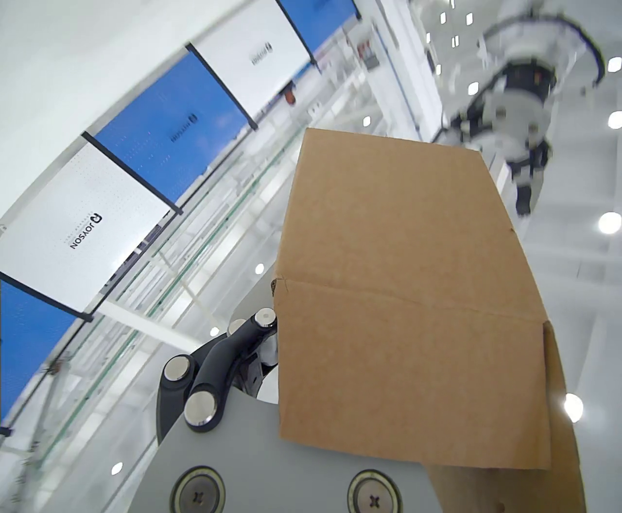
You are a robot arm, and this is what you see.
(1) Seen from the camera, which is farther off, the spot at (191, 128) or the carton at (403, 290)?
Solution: spot at (191, 128)
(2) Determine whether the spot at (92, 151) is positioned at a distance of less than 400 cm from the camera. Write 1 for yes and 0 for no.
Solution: 1
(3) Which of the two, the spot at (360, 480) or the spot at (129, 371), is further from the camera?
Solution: spot at (129, 371)
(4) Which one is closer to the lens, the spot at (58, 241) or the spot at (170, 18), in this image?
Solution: spot at (170, 18)
